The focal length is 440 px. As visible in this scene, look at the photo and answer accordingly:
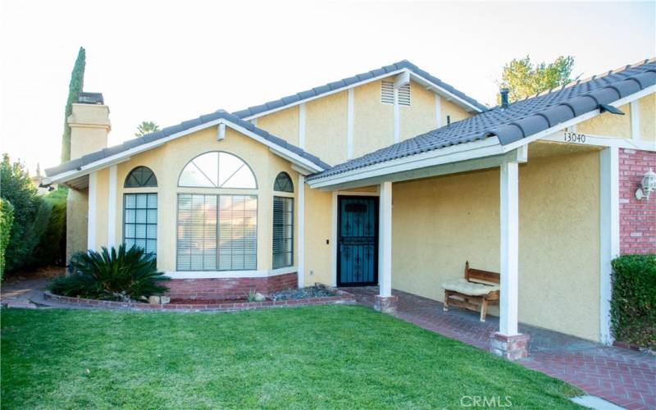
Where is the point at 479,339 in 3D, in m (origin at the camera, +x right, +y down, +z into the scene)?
(2.50, 2.22, 7.22)

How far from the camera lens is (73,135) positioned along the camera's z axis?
1326 cm

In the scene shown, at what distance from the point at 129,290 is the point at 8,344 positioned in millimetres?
3206

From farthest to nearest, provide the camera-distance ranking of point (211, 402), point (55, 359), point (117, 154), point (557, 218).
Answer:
point (117, 154)
point (557, 218)
point (55, 359)
point (211, 402)

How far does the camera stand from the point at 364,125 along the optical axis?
13.0 meters

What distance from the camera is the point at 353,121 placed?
1288 centimetres

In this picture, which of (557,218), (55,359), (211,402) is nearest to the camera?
(211,402)

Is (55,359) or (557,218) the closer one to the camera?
(55,359)

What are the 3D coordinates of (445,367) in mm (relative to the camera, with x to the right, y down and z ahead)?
(1540, 2130, 5727)

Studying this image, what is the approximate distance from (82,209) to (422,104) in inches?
435

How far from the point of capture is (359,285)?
12688 millimetres

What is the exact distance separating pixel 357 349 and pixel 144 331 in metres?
3.43

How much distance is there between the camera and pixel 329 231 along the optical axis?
12195 millimetres

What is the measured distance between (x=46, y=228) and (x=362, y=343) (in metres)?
12.7

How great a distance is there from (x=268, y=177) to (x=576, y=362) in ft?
23.9

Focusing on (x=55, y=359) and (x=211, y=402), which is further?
(x=55, y=359)

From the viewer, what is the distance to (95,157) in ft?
31.1

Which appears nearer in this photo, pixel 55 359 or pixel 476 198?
pixel 55 359

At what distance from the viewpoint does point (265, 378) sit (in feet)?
16.9

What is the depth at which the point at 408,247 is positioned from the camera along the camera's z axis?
12188 mm

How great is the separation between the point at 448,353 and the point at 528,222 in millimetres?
3499

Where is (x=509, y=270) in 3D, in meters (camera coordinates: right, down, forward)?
(2.59, 0.93, 6.25)

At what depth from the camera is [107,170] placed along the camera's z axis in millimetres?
10531
